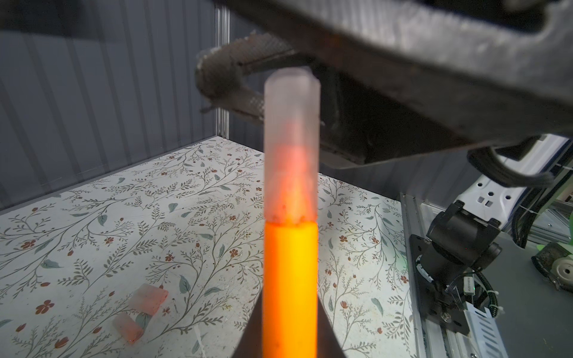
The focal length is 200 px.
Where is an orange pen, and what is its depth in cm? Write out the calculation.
Position in the image: (285, 318)
Endpoints: (264, 212), (317, 213)
Size in the image = sqrt((317 - 264)^2 + (213 - 212)^2) = 53 px
True size: about 1.4 cm
Distance = focal length * true size / size in the image = 200 * 1.4 / 53 = 5.3 cm
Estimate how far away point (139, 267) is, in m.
0.319
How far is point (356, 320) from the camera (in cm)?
8.2
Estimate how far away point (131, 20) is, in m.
0.476
